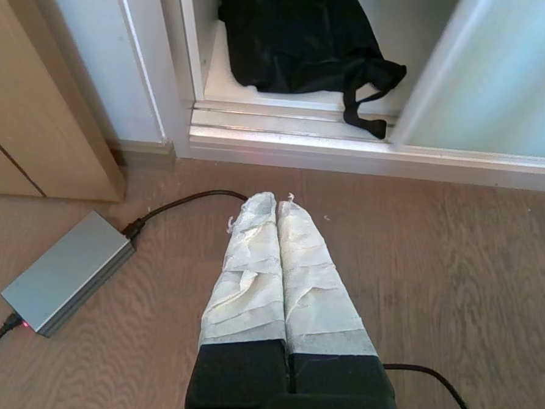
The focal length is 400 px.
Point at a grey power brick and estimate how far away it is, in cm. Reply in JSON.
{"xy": [66, 271], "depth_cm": 70.4}
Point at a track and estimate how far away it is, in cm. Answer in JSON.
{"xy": [270, 120], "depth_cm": 82.2}
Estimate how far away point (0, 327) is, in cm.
72.1
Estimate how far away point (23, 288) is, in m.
0.69
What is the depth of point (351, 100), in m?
0.81
